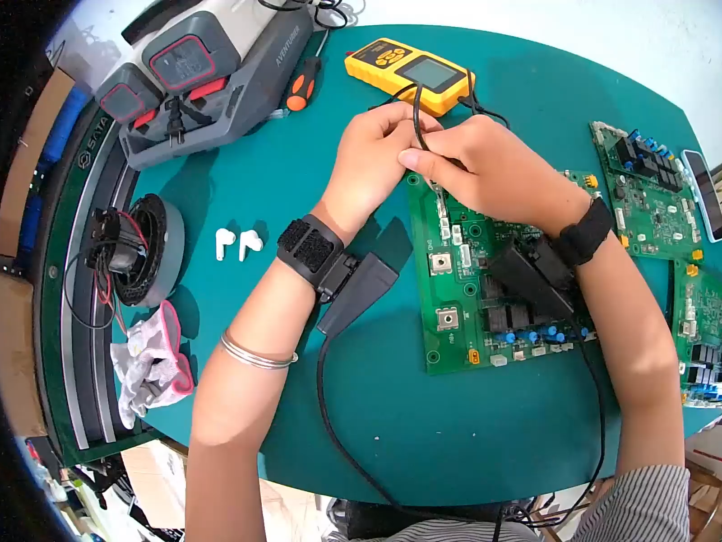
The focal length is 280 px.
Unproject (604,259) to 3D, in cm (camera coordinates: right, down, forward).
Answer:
(17.0, -0.9, 13.9)

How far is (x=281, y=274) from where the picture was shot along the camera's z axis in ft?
0.609

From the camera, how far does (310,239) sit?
0.174 meters

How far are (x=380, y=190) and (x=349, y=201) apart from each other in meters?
0.023

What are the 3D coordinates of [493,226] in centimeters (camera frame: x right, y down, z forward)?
(11.2, -3.9, 21.6)

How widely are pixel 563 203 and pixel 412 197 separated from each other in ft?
0.413

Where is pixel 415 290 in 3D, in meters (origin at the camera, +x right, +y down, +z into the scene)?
(0.044, 0.015, 0.221)

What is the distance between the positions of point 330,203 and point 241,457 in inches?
8.13

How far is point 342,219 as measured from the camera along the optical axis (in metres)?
0.183

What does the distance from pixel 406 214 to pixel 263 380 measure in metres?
0.179

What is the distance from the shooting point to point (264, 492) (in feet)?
1.853

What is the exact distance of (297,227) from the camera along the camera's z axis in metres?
0.173

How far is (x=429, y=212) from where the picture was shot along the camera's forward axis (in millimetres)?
227

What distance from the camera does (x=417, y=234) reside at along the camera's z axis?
22.6 cm

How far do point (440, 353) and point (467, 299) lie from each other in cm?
4.9

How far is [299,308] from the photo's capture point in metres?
0.196

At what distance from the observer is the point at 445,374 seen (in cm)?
20.6
